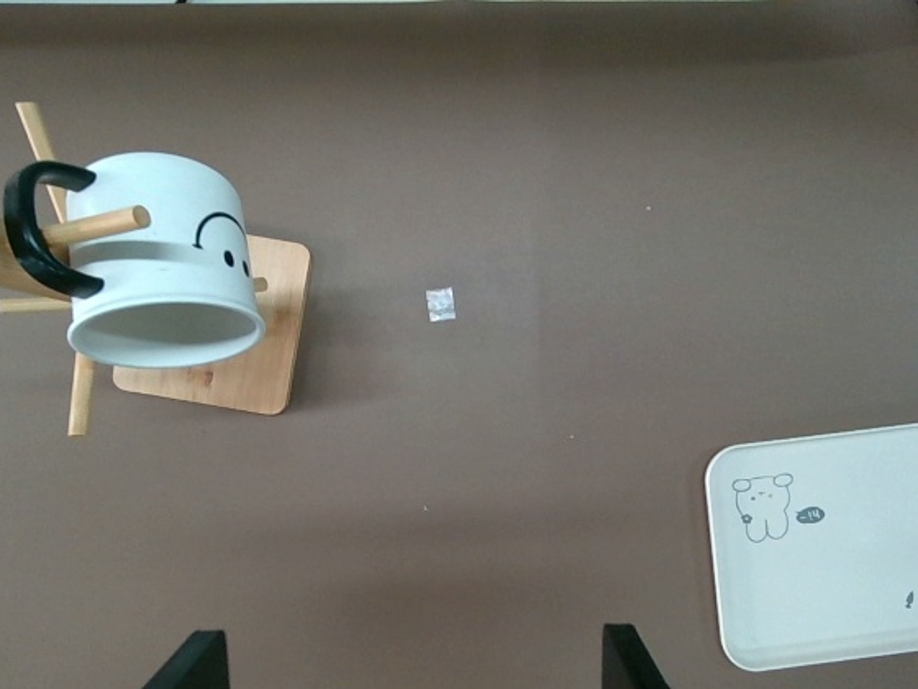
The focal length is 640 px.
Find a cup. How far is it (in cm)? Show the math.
Pixel: (161, 294)
Edges: (36, 280), (245, 237)
Apparent size = sqrt((245 - 36)^2 + (280 - 237)^2) = 213 px
True size: about 10.2 cm
Depth = focal length * true size / apparent size = 640 * 10.2 / 213 = 30.6 cm
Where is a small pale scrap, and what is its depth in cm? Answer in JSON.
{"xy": [441, 299], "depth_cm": 59.3}
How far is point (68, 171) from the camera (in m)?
0.295
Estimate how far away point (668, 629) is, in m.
0.605
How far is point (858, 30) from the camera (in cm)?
59.6
